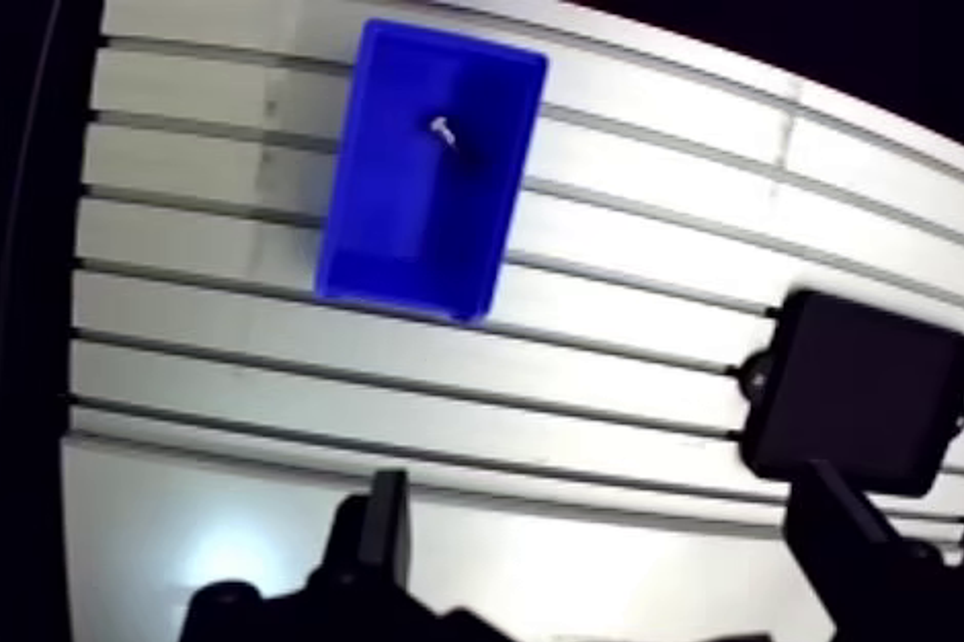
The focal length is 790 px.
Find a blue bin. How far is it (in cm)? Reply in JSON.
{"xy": [396, 243], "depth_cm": 50.0}
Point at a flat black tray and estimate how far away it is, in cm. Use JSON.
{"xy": [858, 390], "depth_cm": 57.3}
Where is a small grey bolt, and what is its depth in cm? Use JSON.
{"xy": [446, 136], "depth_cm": 47.0}
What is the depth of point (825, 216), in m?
0.52
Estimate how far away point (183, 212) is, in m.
0.48
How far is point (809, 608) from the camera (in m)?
0.64
